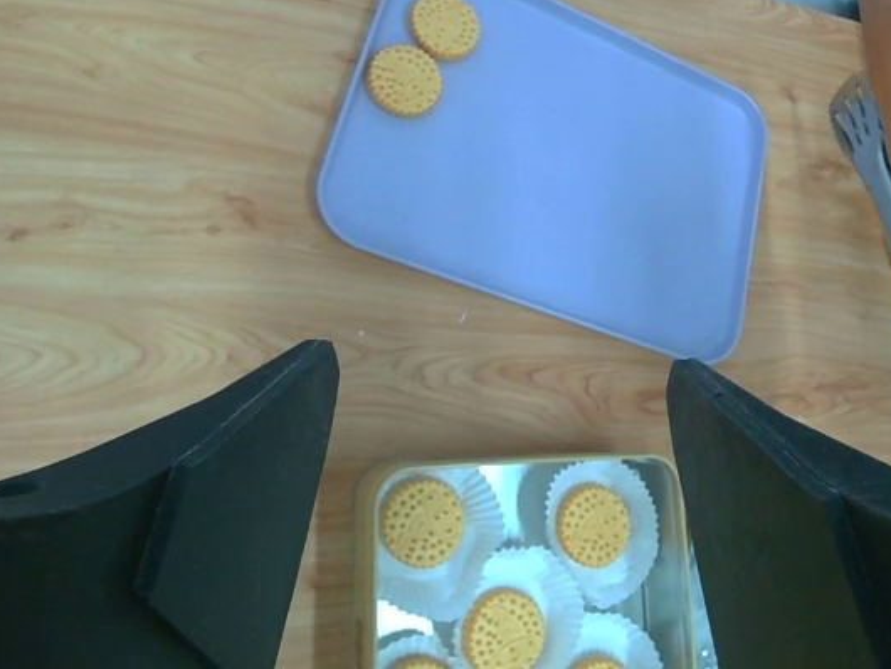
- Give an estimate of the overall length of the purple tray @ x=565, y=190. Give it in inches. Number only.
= 12.2
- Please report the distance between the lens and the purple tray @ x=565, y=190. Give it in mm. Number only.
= 500
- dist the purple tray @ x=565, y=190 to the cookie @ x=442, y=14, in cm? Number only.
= 14.4
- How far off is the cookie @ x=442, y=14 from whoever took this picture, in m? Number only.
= 0.484
